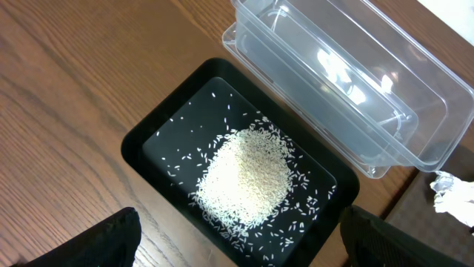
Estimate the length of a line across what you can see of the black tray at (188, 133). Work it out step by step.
Physical size ~ 28.6 cm
Opposite edges: (166, 98), (322, 243)
Size in pixels = sqrt((322 - 166)**2 + (243 - 98)**2) = 213 px
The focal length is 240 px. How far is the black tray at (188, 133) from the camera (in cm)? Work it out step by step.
Depth = focal length * physical size / size in pixels = 240 * 28.6 / 213 = 32.2 cm
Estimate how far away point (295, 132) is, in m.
0.35
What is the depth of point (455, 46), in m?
0.44
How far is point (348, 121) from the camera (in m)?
0.30
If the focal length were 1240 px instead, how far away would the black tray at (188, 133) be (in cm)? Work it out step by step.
Depth = focal length * physical size / size in pixels = 1240 * 28.6 / 213 = 166.5 cm
